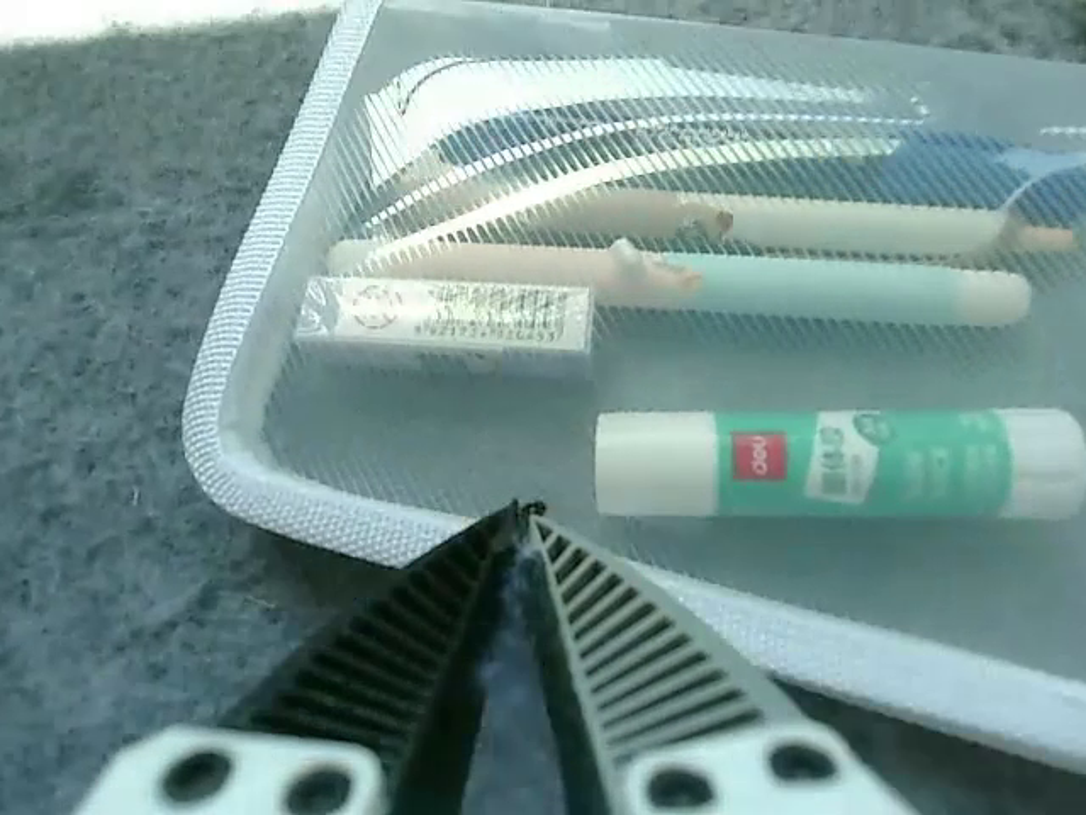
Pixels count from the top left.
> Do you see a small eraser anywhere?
yes
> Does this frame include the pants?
no
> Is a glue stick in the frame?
yes
